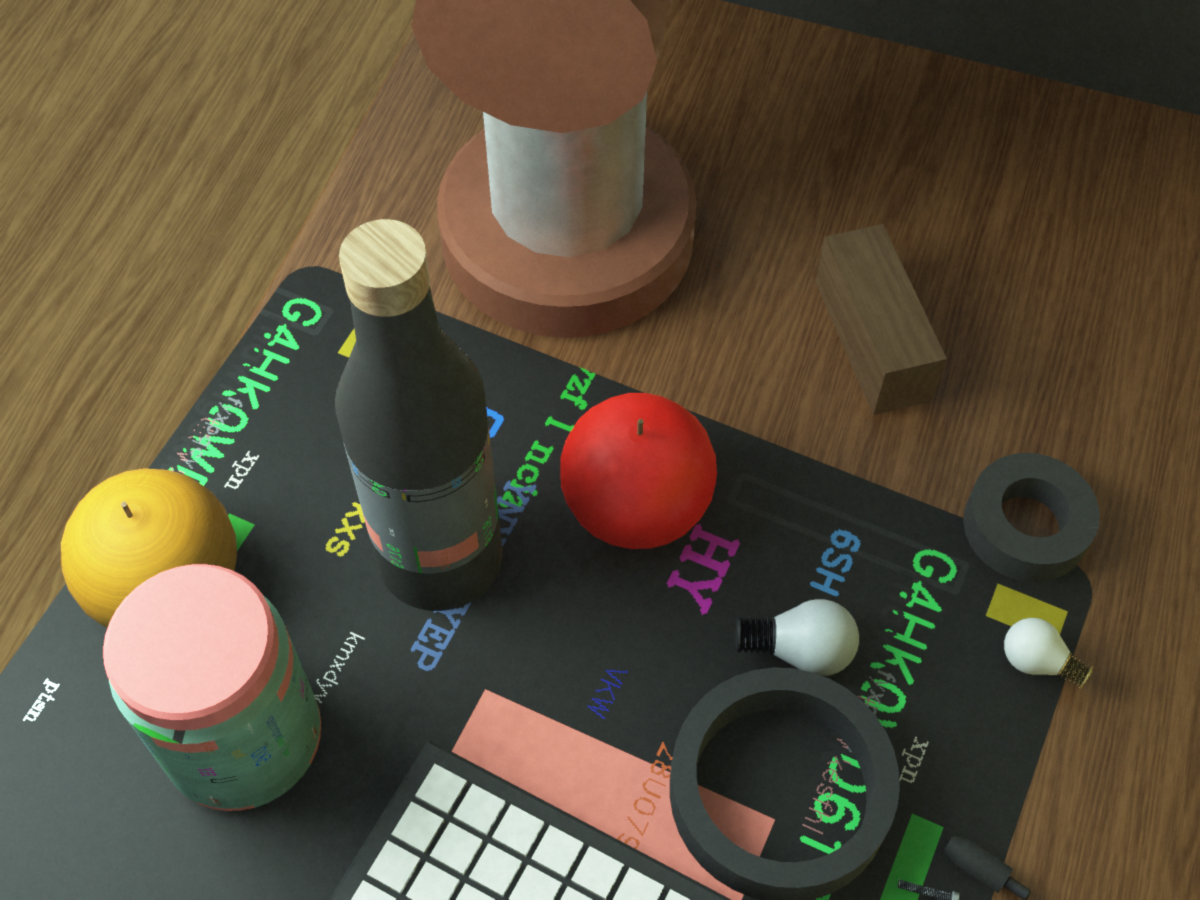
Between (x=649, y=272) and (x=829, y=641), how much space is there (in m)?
0.216

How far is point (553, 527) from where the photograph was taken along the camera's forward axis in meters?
0.741

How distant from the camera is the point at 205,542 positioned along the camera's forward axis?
67.2cm

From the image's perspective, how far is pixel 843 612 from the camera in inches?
26.98

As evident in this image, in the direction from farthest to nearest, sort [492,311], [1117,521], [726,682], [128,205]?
[128,205] > [492,311] > [1117,521] > [726,682]

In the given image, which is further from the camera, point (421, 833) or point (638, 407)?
point (638, 407)

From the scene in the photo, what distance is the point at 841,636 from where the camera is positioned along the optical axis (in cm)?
67.8

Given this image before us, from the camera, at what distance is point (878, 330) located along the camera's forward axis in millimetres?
755

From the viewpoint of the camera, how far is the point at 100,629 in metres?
0.713

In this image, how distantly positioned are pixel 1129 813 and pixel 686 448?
25.0 cm

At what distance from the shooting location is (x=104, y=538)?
2.166 feet

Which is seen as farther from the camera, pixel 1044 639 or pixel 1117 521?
pixel 1117 521

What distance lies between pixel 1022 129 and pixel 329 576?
464mm

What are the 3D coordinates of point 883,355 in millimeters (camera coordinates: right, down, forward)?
(138, -46, 747)

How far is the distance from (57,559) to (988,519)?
1.174 meters

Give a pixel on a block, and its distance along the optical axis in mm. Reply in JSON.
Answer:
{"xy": [879, 319], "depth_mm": 758}

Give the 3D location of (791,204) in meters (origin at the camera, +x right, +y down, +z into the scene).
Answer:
(0.105, -0.135, 0.845)

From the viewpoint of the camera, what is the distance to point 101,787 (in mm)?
674
